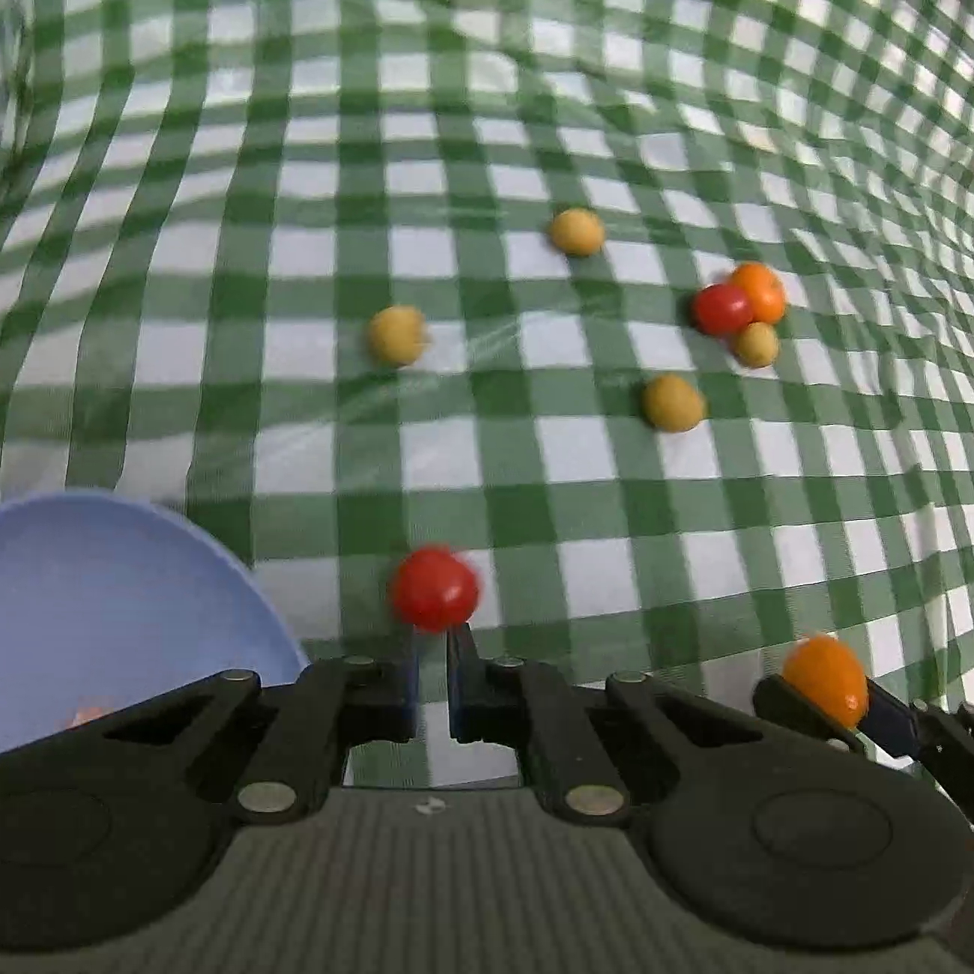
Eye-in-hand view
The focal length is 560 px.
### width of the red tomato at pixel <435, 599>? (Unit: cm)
3.1 centimetres

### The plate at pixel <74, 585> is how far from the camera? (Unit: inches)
7.1 inches

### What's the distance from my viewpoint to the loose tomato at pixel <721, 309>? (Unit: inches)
10.2 inches

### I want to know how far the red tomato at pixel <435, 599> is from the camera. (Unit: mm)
187 millimetres

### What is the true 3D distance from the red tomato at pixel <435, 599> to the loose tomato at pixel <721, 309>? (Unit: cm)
21.8 centimetres

